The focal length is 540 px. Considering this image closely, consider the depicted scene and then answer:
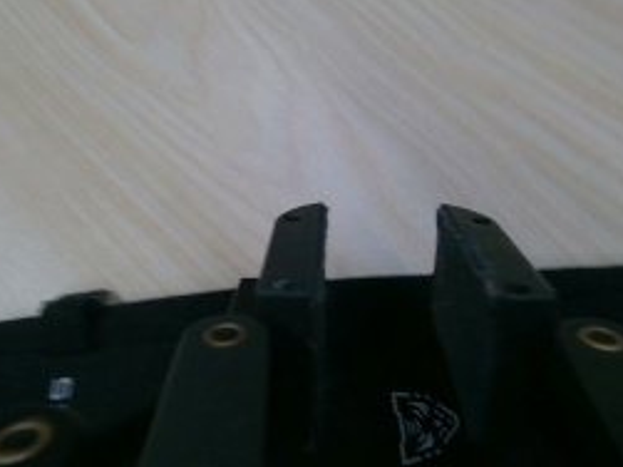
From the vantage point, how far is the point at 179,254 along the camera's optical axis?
13.9 centimetres

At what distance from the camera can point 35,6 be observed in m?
0.167

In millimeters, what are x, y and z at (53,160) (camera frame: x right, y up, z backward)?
(-70, 20, -148)

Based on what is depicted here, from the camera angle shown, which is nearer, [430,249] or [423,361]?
[423,361]

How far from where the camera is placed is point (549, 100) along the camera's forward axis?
0.155 m

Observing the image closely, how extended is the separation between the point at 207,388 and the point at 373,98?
0.114 meters

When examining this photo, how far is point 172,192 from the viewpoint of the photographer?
14.5 cm

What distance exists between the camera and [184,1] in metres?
0.168

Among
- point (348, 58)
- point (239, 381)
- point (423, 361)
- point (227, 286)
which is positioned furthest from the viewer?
point (348, 58)

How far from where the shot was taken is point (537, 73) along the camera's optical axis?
6.23 inches

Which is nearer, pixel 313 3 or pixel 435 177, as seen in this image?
pixel 435 177

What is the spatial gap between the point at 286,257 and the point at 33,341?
0.053 m

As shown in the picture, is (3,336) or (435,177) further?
(435,177)

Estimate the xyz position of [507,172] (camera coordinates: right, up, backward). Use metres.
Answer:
(0.054, 0.017, -0.147)

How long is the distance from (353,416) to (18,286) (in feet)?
0.300

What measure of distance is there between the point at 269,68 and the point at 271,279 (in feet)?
0.325

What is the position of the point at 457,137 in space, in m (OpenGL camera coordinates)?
(0.042, 0.027, -0.151)

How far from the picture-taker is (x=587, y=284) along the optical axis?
112 mm

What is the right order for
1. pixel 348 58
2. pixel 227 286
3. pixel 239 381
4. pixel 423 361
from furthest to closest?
pixel 348 58 → pixel 227 286 → pixel 423 361 → pixel 239 381

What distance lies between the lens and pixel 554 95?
156mm

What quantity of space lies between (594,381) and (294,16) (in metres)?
0.140

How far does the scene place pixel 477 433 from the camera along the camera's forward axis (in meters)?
0.079
